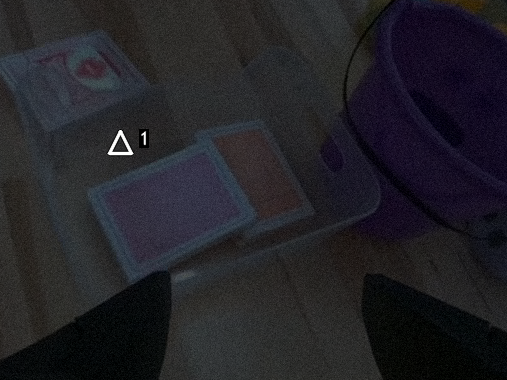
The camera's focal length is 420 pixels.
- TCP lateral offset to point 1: Left: 92 millimeters.
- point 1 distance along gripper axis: 217 millimeters.
